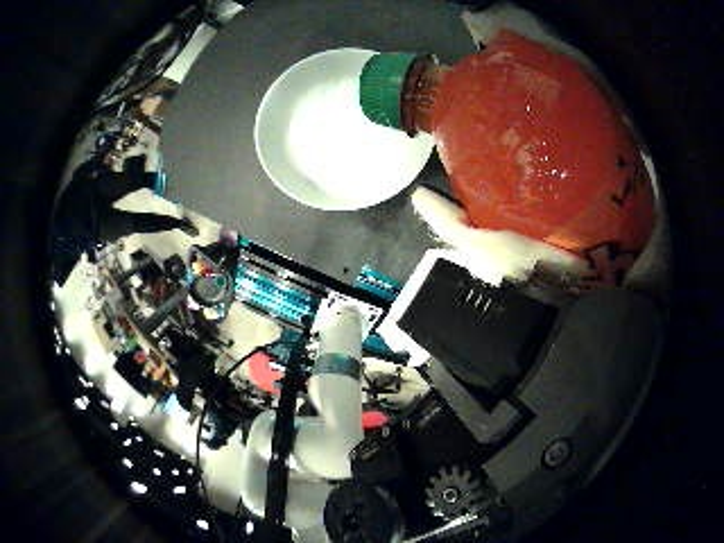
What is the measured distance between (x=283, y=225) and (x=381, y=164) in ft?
0.548

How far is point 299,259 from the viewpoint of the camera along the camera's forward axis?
27.5cm

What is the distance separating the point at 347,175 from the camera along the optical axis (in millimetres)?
208

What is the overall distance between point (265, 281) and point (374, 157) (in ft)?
1.140

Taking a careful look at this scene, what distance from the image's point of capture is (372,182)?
0.193m

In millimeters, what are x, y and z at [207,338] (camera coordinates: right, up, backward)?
(-2733, -1260, -2366)

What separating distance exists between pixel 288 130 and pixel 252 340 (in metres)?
2.815

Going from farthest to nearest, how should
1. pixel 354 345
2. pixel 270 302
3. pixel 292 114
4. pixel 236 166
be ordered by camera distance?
pixel 270 302, pixel 354 345, pixel 236 166, pixel 292 114

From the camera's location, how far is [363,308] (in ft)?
1.287

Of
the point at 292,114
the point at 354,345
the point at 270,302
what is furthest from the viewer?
the point at 270,302

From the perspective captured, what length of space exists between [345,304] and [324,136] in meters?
0.324

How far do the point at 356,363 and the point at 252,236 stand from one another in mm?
296

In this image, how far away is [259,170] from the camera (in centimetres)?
22.2

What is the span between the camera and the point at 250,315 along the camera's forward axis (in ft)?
6.657

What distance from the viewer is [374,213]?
0.238m

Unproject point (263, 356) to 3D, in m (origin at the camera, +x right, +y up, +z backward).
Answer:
(-0.685, -0.636, -1.083)

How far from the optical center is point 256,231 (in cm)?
26.2

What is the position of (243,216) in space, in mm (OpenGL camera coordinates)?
(-192, 88, -252)

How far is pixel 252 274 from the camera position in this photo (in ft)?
1.235

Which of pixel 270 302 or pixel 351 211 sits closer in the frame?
pixel 351 211

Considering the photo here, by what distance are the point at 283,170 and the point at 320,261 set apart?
14.4 centimetres

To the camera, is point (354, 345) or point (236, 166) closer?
point (236, 166)
